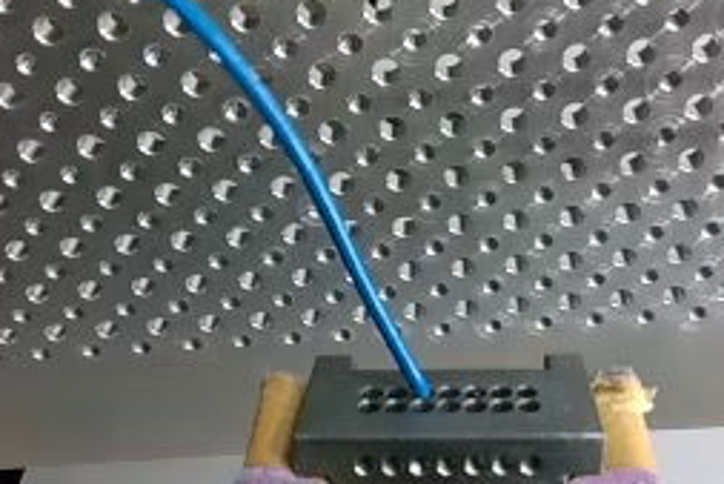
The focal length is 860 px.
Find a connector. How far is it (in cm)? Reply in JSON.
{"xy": [439, 428], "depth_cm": 10.9}
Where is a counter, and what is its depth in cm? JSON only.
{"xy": [630, 127], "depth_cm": 28.2}
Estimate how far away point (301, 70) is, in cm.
26.8
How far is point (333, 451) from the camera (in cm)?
10.9
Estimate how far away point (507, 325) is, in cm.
33.6
